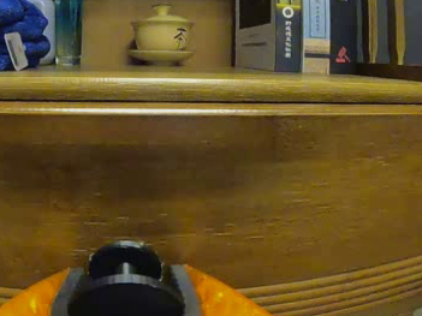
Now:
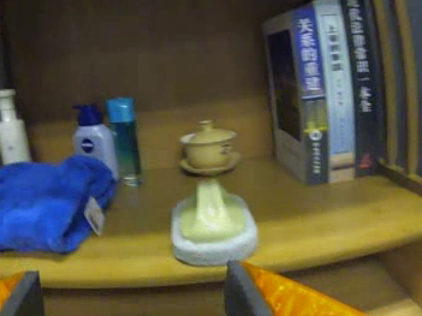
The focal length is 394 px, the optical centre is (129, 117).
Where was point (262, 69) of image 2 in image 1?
out of view
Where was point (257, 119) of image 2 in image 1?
[219, 23]
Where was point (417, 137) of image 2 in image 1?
[404, 20]
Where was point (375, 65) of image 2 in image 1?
out of view
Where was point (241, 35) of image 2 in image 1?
out of view
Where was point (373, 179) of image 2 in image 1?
[350, 75]
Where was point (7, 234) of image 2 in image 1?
out of view
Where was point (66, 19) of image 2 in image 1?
out of view
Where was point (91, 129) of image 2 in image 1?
out of view
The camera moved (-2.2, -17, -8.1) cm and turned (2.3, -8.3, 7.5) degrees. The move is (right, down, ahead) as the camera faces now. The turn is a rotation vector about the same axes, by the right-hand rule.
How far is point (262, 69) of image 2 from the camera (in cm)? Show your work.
Match in image 1: out of view, so can't triangulate
Depth by eye ~ 64.8 cm
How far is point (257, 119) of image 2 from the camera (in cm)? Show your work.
Match in image 1: (219, 23)
Lens distortion: too large to triangulate
Depth by eye ~ 66.1 cm
